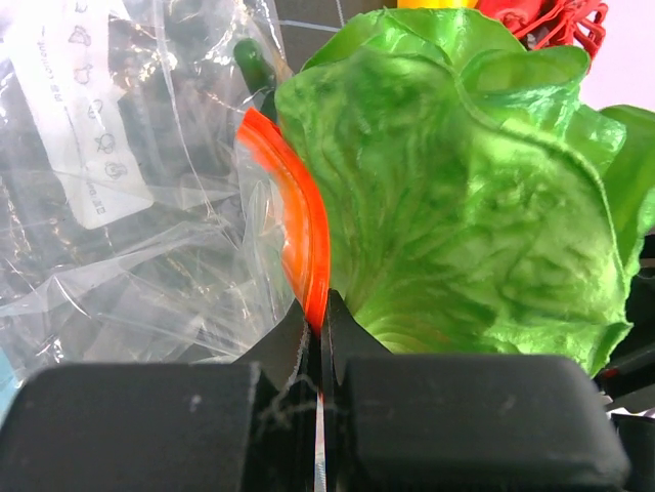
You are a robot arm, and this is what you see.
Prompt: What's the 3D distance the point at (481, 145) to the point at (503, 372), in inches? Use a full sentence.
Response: The point at (481, 145) and the point at (503, 372) sit about 3.4 inches from each other.

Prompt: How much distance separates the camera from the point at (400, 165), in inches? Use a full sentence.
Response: Measured from the camera, the point at (400, 165) is 4.8 inches away.

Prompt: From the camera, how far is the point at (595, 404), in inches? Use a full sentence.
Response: In camera coordinates, the point at (595, 404) has a depth of 1.3 inches.

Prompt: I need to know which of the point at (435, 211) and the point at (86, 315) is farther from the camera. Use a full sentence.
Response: Of the point at (435, 211) and the point at (86, 315), the camera is farther from the point at (86, 315).

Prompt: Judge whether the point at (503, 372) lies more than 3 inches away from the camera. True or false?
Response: False

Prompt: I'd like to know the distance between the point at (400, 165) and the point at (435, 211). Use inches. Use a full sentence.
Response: Between the point at (400, 165) and the point at (435, 211), the distance is 0.7 inches.

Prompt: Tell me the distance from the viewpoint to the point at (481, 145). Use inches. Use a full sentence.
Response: From the viewpoint of this photo, the point at (481, 145) is 4.2 inches away.

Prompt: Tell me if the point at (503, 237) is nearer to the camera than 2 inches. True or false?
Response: False

